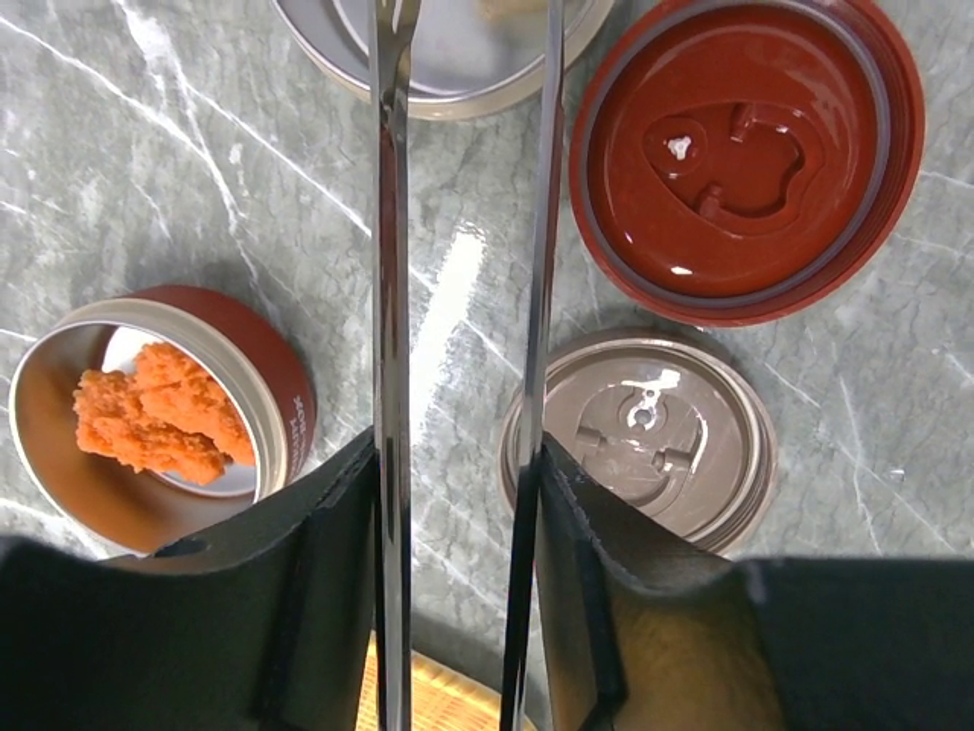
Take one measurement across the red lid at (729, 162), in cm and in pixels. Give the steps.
Actual size: about 11.6 cm
Endpoints: (571, 162), (918, 162)
Size in the image = 918 - 571 = 347 px
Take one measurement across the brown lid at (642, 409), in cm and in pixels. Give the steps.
Actual size: about 11.0 cm
Endpoints: (560, 355), (769, 494)
Size in the image = sqrt((769 - 560)^2 + (494 - 355)^2) = 251 px
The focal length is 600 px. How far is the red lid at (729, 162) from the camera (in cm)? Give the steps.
Depth = focal length * actual size / size in the image = 600 * 11.6 / 347 = 20.1 cm
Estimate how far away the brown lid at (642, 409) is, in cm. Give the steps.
Depth = focal length * actual size / size in the image = 600 * 11.0 / 251 = 26.3 cm
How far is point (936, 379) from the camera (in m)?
0.240
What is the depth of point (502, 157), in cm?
23.3
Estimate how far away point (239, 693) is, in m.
0.064
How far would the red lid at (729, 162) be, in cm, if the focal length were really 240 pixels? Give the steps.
Depth = focal length * actual size / size in the image = 240 * 11.6 / 347 = 8.0 cm
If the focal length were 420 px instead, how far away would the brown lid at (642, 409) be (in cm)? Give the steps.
Depth = focal length * actual size / size in the image = 420 * 11.0 / 251 = 18.4 cm
